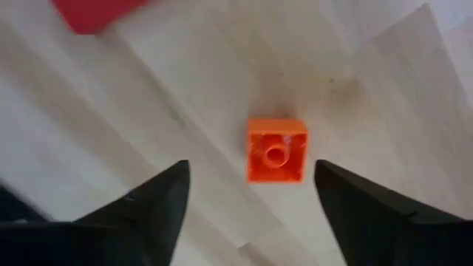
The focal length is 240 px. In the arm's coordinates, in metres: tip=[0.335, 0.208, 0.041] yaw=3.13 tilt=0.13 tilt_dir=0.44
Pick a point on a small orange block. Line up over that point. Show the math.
Small orange block: at (276, 150)
Where the gripper would land: (260, 146)
Error right in the picture ≈ 0.008 m
Error up in the picture ≈ -0.004 m
Picture right, in the arm's axes = (cos(yaw), sin(yaw)) = (cos(3.13), sin(3.13)) = (-1.000, 0.012)
Picture up, in the arm's axes = (-sin(yaw), cos(yaw)) = (-0.012, -1.000)
Move = error right · picture right + error up · picture up = 0.008 · (-1.000, 0.012) + (-0.004) · (-0.012, -1.000) = (-0.008, 0.004) m
Target = tip + move = (0.335, 0.208) + (-0.008, 0.004) = (0.327, 0.212) m
Distance to move = √((-0.008)² + 0.004²) = 0.009 m
Lined up already (within 0.02 m)? 0.009 < 0.02, so yes
